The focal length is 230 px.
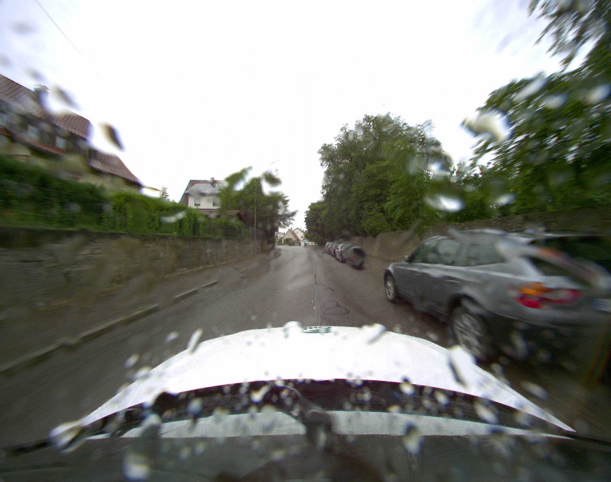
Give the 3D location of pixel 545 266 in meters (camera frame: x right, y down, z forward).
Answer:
(2.39, 0.27, 2.32)

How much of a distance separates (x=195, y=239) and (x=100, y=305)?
632 cm

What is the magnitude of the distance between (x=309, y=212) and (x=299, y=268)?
55.0m

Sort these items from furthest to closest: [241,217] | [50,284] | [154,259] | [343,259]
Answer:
[241,217], [343,259], [154,259], [50,284]

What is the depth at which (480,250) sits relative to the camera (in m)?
2.94

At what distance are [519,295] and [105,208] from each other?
1044cm

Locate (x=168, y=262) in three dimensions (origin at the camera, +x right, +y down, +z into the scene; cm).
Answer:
(-571, 89, 925)

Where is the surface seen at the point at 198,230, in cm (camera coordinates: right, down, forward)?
(-596, -50, 1227)

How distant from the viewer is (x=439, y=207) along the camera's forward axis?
11840 millimetres

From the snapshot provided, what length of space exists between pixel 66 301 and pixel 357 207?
22959 mm

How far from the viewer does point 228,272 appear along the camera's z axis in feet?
37.9

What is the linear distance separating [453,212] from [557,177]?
583 centimetres

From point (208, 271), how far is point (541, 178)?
41.2 ft

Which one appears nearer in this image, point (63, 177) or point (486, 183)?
point (486, 183)

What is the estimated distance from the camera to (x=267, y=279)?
31.8ft

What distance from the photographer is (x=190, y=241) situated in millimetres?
11052

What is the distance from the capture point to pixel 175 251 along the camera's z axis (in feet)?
32.1

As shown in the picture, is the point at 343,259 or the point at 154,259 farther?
the point at 343,259

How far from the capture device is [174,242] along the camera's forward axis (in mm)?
9765

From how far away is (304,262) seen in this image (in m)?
17.0

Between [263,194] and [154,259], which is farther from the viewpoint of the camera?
[263,194]

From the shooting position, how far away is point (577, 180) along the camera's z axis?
19.3 ft

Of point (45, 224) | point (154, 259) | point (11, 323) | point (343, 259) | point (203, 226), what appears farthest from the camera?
point (343, 259)
